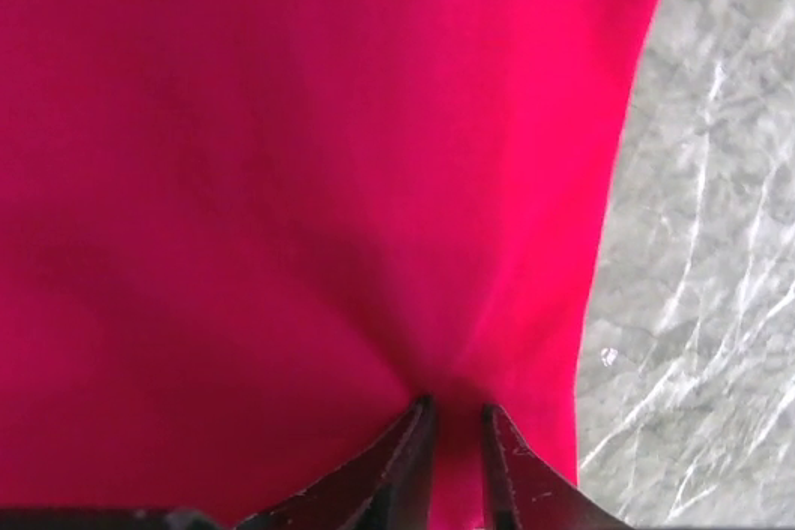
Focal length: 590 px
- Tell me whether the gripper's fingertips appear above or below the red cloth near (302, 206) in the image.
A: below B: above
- A: below
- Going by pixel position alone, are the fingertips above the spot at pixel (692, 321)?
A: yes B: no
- B: no
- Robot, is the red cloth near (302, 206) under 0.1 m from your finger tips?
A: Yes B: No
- A: Yes
